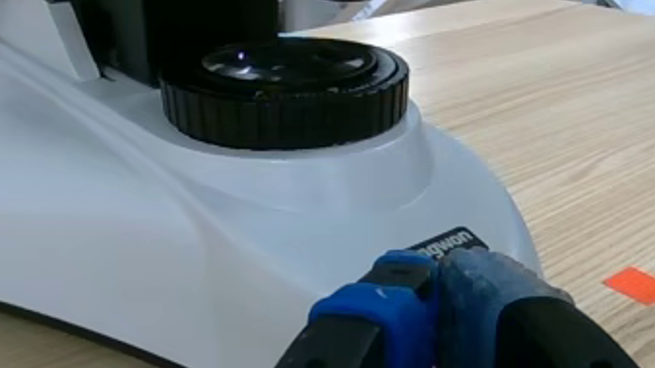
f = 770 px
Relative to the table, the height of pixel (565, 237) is 0 centimeters.
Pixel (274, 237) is 6 centimeters above the table.
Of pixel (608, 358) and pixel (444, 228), pixel (444, 228) is lower.
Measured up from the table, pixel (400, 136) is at 7 centimeters.
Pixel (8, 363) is 0 centimeters above the table.
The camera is 14 centimeters above the table.
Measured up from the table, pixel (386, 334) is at 8 centimeters.
